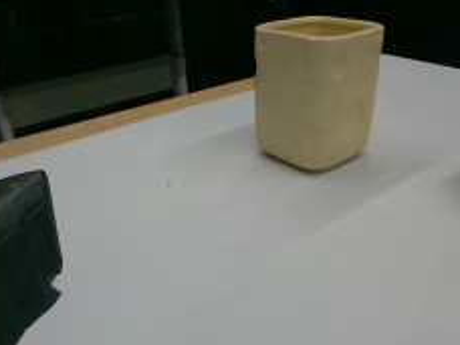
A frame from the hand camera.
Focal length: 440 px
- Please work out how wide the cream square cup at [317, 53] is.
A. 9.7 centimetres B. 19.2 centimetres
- A. 9.7 centimetres
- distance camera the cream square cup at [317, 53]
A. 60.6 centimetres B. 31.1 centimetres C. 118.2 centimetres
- B. 31.1 centimetres
